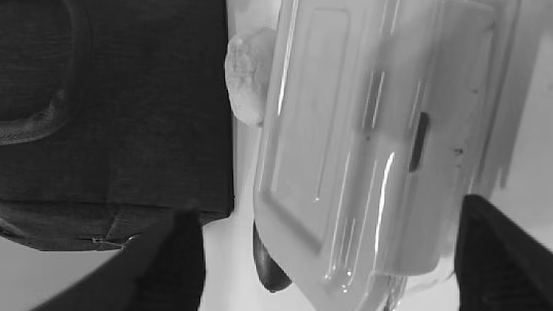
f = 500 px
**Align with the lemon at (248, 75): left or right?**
left

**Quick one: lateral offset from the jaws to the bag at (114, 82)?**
left 150 mm

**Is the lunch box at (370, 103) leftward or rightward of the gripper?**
right

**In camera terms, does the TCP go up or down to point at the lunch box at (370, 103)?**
up

